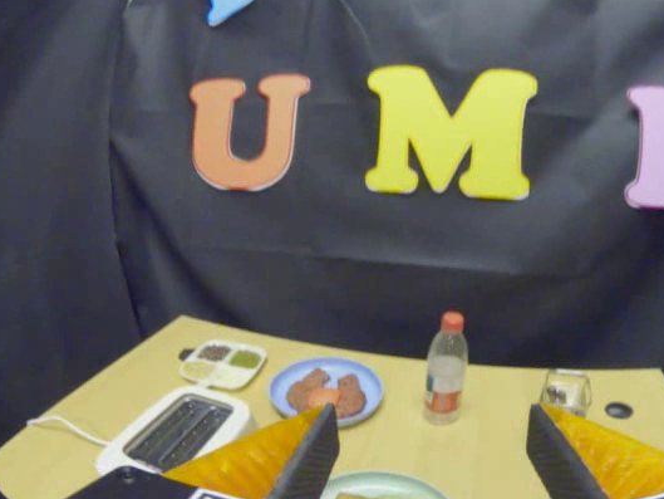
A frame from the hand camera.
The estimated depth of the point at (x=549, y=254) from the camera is 30.5 in.
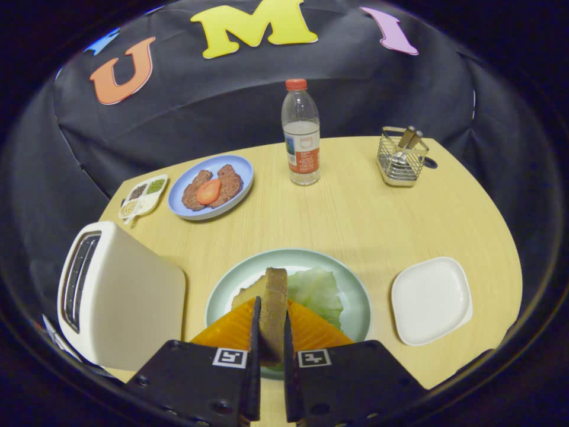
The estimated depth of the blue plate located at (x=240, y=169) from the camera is 16.6 in.
